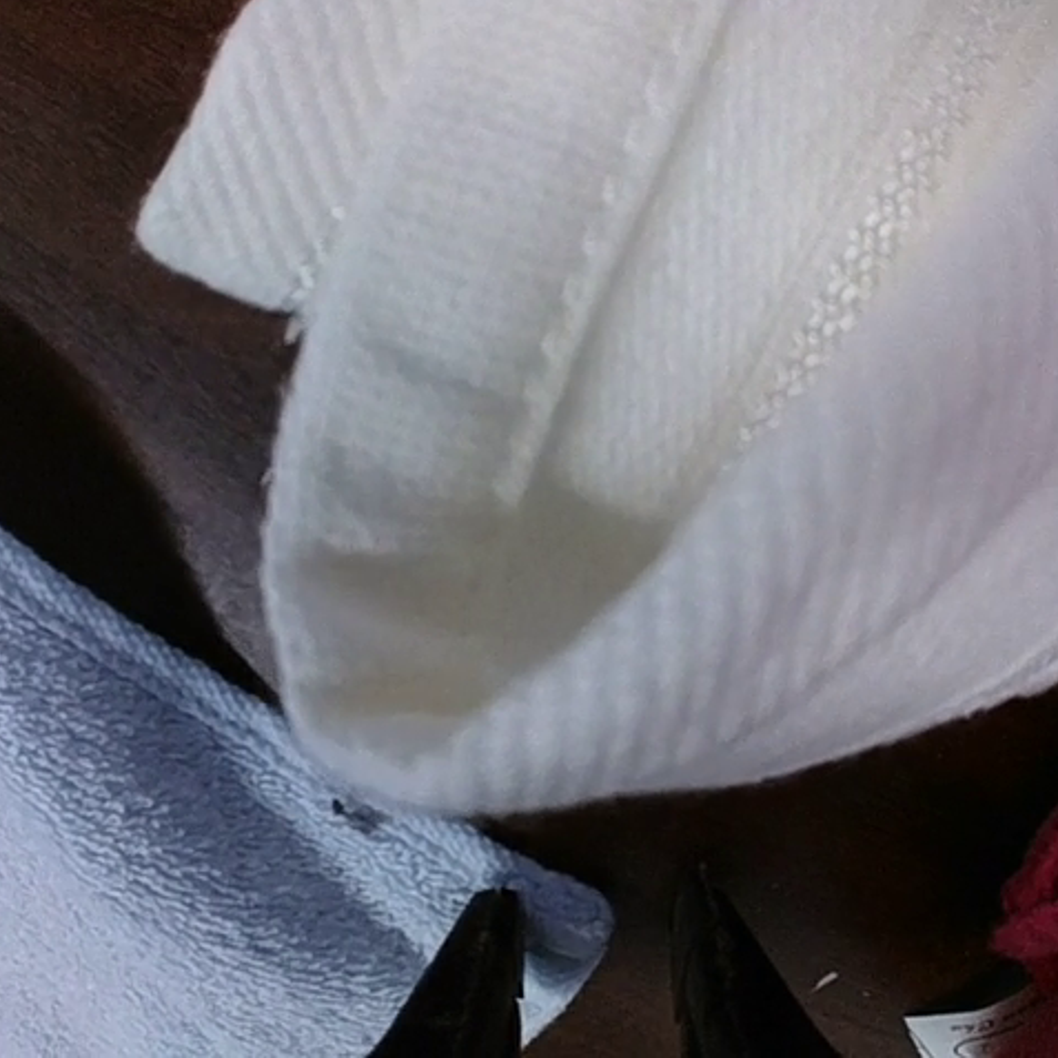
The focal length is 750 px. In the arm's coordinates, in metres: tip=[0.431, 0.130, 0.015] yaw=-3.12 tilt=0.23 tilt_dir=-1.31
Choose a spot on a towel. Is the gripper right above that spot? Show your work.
Towel: at (114, 870)
Going straight down, the gripper lands at: (597, 921)
Gap right in the picture ≈ -0.081 m
Gap up in the picture ≈ -0.004 m
Picture right, in the arm's axes = (cos(yaw), sin(yaw)) = (cos(-3.12), sin(-3.12)) = (-1.000, -0.022)
Picture up, in the arm's axes = (-sin(yaw), cos(yaw)) = (0.022, -1.000)
Move = gap right · picture right + gap up · picture up = -0.081 · (-1.000, -0.022) + (-0.004) · (0.022, -1.000) = (0.081, 0.006) m
New position = tip + move = (0.431, 0.130) + (0.081, 0.006) = (0.512, 0.136) m
Distance to move = √(0.081² + 0.006²) = 0.081 m
Lined up (within 0.02 m)? 0.081 ≥ 0.02, so no
